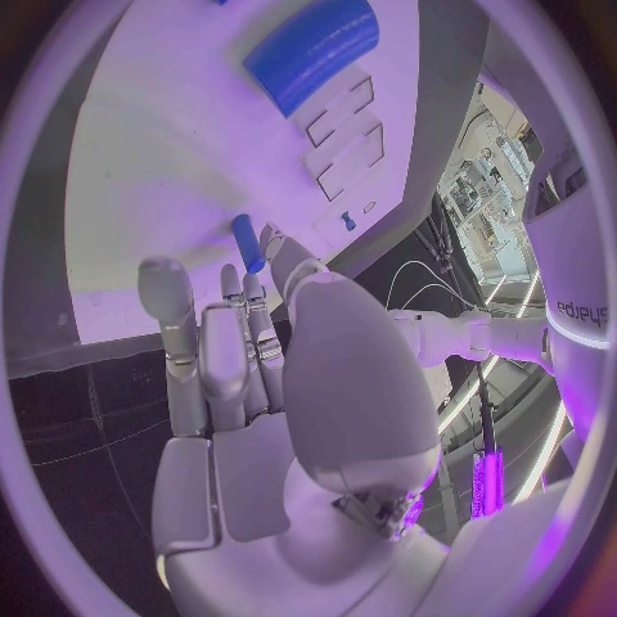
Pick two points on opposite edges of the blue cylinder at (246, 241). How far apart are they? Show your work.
Real size ≈ 4.5 cm
Opposite edges: (237, 216), (258, 271)
Size in the image = sqrt((258 - 237)^2 + (271 - 216)^2) = 59 px
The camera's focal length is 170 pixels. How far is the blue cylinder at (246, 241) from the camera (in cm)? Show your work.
Distance from the camera = focal length * real size / size in the image = 170 * 4.5 / 59 = 13.0 cm
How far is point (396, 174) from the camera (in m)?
0.203
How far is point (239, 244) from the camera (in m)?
0.129
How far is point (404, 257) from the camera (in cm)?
65.7
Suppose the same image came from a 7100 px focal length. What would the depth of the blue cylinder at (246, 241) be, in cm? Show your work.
Distance from the camera = focal length * real size / size in the image = 7100 * 4.5 / 59 = 541.5 cm
